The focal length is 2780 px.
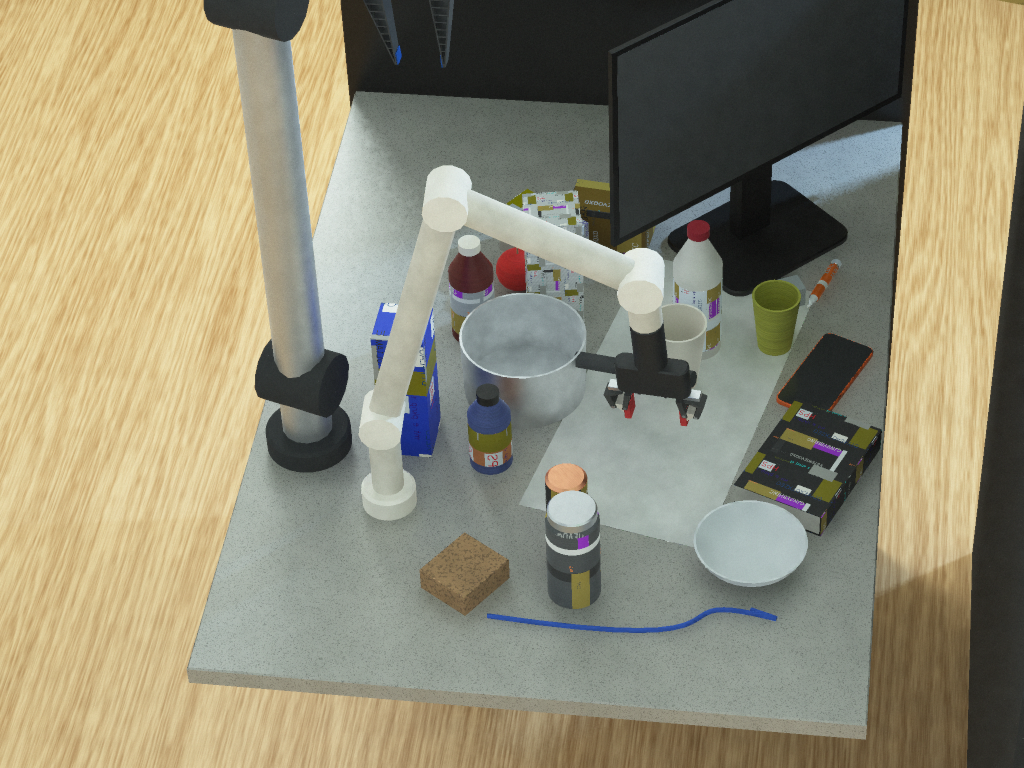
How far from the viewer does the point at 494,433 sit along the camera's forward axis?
3.607 metres

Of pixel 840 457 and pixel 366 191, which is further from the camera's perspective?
pixel 366 191

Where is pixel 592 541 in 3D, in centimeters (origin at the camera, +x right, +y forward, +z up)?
(9.8, 340.3, -19.3)

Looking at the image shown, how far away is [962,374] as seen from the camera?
5135 mm

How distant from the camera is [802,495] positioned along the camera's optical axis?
11.686 feet

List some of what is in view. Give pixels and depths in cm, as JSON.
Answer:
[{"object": "monitor", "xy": [743, 118], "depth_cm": 380.1}, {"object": "bowl", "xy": [750, 543], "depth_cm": 354.6}]

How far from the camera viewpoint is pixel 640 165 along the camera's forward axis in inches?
146.45

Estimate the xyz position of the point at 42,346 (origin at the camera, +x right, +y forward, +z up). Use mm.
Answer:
(-891, 5280, 71)

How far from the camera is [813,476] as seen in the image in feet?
11.766

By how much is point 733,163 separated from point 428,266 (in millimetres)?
687

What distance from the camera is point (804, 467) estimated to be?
359.9cm

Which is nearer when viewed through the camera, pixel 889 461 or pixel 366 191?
pixel 366 191

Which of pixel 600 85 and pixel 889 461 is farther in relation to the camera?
pixel 889 461

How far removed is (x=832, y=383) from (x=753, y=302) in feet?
0.500

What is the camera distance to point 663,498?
11.858 ft

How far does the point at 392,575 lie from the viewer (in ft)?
11.592

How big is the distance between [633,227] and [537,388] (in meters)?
0.281

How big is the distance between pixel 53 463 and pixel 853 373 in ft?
6.004
